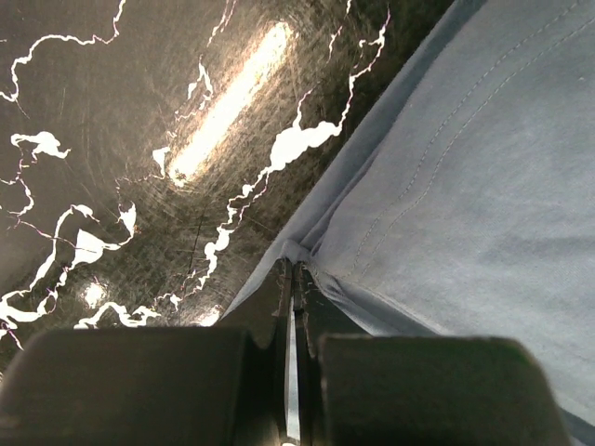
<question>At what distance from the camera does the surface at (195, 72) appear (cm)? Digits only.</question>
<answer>12.2</answer>
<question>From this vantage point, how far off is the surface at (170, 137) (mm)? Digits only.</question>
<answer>134</answer>
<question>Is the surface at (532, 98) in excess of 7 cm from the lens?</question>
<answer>Yes</answer>
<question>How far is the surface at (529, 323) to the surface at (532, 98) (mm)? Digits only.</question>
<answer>90</answer>
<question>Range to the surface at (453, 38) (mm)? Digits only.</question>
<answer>106</answer>
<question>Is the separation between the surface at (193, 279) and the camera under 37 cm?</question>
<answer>Yes</answer>
